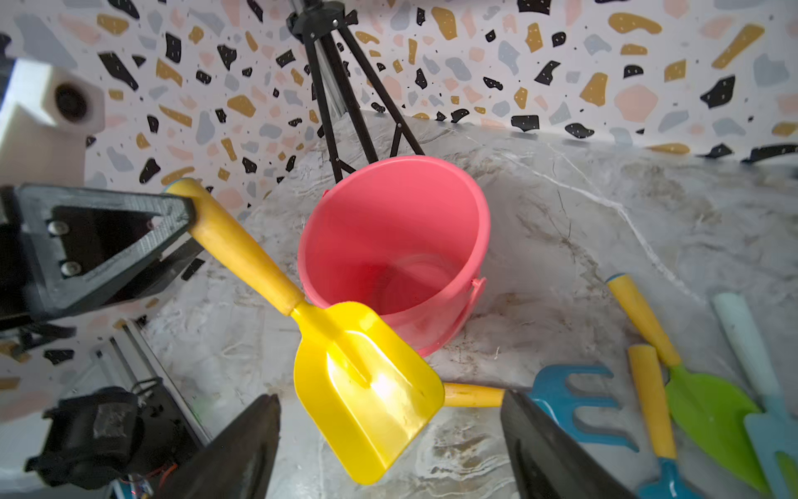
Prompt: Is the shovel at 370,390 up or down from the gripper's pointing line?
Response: Down.

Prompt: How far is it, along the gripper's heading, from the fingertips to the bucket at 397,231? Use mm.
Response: About 334 millimetres.

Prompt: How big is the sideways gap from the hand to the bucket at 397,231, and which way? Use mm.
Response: Right 4 millimetres.

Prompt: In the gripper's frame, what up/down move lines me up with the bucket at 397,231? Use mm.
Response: Down 83 millimetres.

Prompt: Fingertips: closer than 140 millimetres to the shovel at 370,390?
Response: Yes.

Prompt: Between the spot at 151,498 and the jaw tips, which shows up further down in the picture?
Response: The spot at 151,498.

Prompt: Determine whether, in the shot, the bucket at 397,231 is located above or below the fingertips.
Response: Above.

